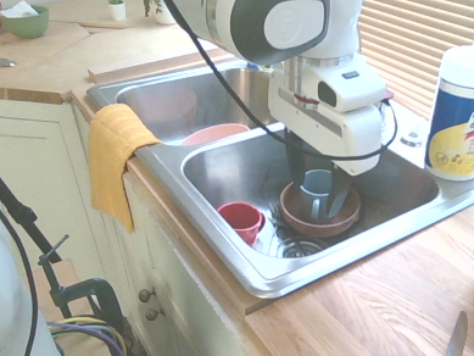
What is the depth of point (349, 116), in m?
0.519
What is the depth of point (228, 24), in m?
0.446
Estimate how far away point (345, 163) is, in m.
0.562
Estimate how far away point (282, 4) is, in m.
0.433
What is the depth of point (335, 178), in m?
0.605
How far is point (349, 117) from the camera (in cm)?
51.9
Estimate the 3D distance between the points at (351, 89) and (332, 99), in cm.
2.3
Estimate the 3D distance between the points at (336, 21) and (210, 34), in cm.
13.2
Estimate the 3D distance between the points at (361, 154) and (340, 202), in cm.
11.6
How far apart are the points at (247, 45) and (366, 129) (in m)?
0.162
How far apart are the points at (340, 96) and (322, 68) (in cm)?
4.5
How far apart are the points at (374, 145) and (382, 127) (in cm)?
2.2
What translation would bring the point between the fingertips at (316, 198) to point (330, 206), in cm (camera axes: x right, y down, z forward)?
1.6, 1.2, -4.8
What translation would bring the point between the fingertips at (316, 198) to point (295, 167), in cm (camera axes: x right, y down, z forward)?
-3.0, -4.4, 0.3
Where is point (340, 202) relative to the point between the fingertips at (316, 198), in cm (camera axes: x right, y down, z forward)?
2.9, 0.8, -4.6
